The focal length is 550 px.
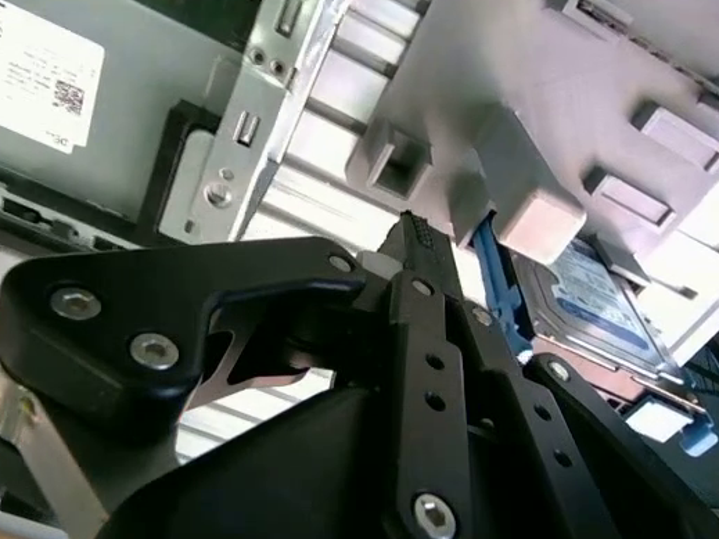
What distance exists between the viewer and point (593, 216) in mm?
360

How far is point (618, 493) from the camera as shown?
0.319 feet

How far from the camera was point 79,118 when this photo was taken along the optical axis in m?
0.196

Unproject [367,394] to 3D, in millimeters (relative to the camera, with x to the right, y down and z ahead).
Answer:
(1, 21, 93)

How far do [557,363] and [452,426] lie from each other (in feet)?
0.170

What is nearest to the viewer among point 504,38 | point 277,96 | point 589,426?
point 589,426

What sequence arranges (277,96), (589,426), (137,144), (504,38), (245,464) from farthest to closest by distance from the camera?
(504,38) → (137,144) → (277,96) → (589,426) → (245,464)

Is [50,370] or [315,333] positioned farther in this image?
[315,333]

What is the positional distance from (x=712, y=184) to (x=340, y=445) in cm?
36.3

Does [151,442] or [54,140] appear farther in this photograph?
[54,140]

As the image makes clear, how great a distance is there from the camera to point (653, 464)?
9.9cm

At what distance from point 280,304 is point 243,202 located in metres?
0.100

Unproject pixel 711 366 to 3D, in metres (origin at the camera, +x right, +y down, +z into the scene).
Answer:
(0.744, 0.205, 1.122)

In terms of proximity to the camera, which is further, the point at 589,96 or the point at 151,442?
the point at 589,96

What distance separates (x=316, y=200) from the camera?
14.88 inches

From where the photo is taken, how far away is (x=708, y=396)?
146.7cm

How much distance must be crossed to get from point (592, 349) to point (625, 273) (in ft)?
0.396

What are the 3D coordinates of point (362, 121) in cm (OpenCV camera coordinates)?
(0.2, -9.3, 34.8)

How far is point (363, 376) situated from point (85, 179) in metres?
0.151

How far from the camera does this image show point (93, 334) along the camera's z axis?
7.5 cm

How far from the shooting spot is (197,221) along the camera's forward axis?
0.199 meters

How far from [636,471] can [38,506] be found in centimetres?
10.2

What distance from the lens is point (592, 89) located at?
1.058ft
